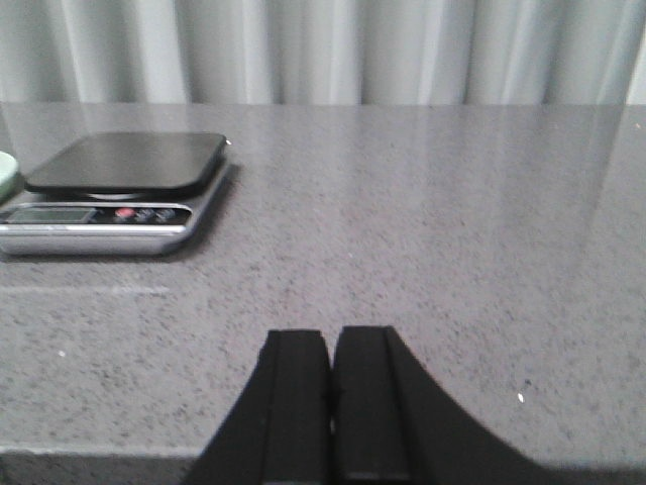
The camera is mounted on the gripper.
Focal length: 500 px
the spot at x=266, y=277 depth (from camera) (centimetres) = 32.3
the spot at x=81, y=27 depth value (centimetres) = 73.9
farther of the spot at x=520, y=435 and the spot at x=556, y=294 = spot at x=556, y=294
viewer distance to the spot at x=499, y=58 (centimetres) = 73.1
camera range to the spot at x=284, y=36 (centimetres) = 74.3
